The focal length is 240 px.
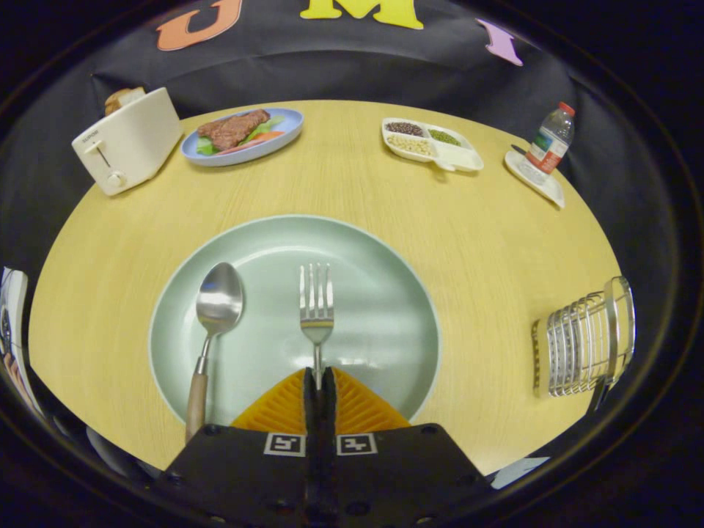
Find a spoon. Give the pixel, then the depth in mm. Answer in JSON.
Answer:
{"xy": [215, 315], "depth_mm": 147}

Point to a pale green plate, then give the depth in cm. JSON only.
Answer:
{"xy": [386, 292], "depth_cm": 17.6}

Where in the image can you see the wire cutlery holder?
(583, 341)

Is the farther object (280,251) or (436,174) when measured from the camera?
(436,174)

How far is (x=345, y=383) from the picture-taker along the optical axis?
0.386ft

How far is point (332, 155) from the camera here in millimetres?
297

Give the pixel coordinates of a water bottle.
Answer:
(551, 143)

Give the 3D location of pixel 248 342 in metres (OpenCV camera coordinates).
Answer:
(-0.072, 0.064, 0.147)

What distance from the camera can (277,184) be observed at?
9.85 inches

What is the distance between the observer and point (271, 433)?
6.0 centimetres

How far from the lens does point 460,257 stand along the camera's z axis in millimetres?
214

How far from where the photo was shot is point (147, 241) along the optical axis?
0.185 metres

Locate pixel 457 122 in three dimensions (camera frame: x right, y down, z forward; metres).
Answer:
(0.284, -0.416, 0.451)

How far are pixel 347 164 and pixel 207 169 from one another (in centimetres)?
20.2

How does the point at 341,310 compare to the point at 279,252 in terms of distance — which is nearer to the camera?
the point at 341,310

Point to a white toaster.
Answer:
(129, 141)

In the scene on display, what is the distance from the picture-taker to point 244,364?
0.453 feet

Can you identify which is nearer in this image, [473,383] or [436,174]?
[473,383]

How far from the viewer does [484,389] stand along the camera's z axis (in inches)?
5.60

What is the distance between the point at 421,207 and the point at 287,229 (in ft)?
0.490

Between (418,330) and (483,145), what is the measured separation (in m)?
0.483

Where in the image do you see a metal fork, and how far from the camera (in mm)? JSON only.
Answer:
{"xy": [317, 301], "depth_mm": 169}

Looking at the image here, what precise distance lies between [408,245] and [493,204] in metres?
0.176
